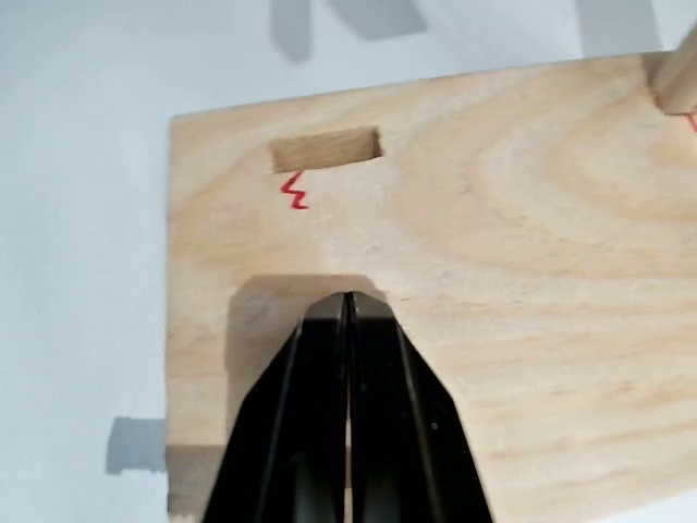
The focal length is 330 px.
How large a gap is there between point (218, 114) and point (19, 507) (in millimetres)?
150

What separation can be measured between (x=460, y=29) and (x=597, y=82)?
0.221 feet

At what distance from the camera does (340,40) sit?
15.5 cm

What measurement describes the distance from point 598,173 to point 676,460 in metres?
0.095

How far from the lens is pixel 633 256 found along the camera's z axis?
111 millimetres

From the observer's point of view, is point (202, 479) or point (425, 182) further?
point (425, 182)

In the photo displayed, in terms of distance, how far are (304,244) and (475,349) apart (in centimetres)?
6.5

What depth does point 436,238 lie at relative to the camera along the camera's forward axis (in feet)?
0.370

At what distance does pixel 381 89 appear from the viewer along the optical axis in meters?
0.129

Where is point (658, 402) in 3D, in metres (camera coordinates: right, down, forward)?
(0.095, 0.038, 0.100)

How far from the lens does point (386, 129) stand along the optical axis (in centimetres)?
12.2

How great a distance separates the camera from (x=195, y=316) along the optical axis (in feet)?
0.355

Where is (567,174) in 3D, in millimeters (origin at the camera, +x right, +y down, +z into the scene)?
(78, -37, 117)

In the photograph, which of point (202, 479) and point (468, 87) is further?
point (468, 87)

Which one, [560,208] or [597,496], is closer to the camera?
[597,496]

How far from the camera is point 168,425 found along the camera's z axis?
0.099 m

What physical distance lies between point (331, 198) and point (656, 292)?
112 millimetres

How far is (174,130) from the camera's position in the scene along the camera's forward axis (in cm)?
12.8

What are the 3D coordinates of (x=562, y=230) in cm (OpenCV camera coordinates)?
(7.3, -1.7, 11.3)

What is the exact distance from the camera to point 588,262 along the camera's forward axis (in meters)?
0.111

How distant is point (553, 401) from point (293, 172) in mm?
113
